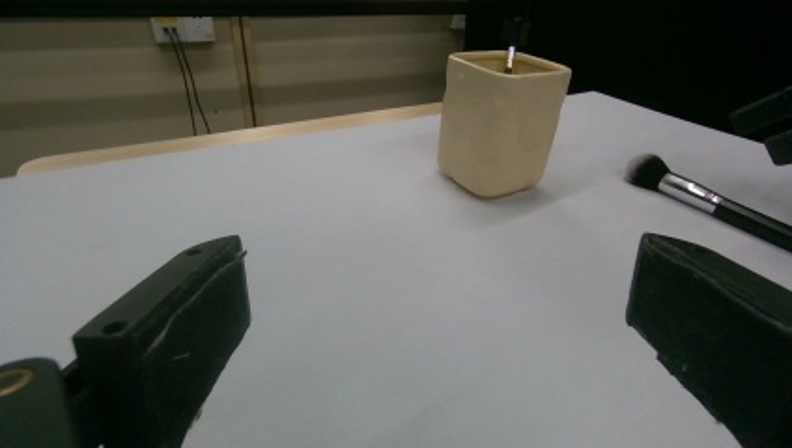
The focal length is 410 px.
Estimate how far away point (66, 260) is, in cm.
26.2
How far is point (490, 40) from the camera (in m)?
1.385
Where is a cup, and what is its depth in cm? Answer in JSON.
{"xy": [503, 120], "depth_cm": 31.2}
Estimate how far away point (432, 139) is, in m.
0.470
